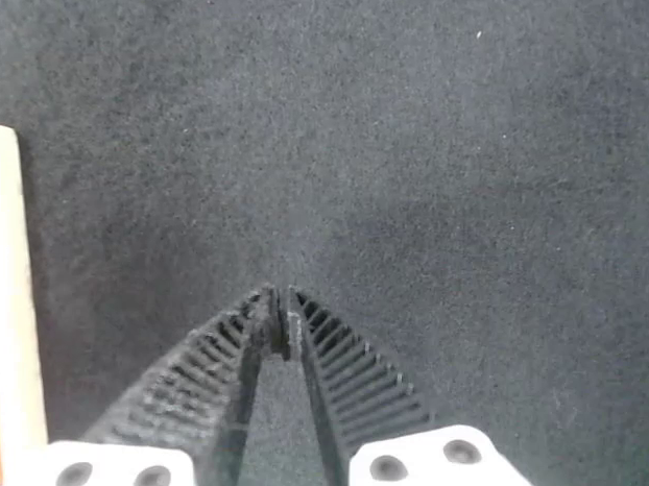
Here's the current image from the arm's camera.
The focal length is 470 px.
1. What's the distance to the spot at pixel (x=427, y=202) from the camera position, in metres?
Depth: 0.145m.
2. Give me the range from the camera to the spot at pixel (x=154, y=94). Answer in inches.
I'd estimate 5.7in.
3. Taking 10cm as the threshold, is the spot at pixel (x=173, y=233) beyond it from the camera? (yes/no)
Yes.
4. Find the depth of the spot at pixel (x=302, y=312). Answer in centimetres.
The camera is 11.6cm from the spot at pixel (x=302, y=312).
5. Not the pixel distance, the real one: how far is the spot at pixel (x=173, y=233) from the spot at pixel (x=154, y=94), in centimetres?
Looks like 4.3cm.
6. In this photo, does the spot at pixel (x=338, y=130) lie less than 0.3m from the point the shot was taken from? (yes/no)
Yes.
